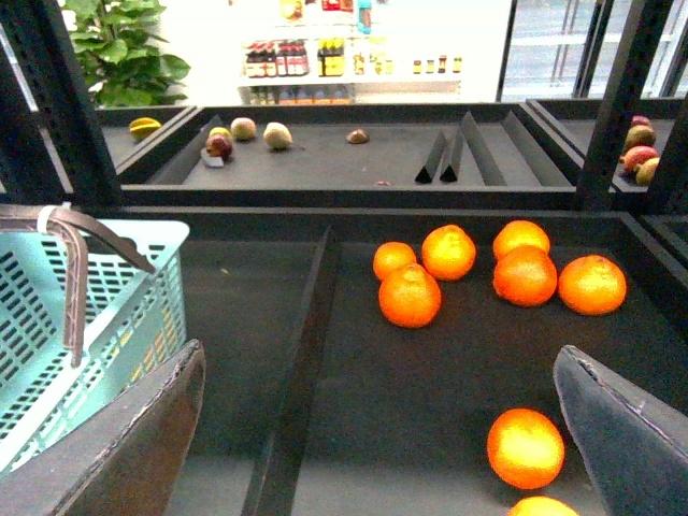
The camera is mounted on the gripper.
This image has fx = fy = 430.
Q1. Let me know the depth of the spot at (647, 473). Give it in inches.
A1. 2.9in.

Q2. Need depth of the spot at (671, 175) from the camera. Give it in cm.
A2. 79.2cm.

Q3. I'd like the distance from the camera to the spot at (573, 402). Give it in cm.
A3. 9.2cm.

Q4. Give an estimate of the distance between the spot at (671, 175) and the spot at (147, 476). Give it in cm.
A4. 98.6cm.

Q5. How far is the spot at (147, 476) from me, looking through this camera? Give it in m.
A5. 0.076m.

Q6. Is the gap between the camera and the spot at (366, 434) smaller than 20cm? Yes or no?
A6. No.

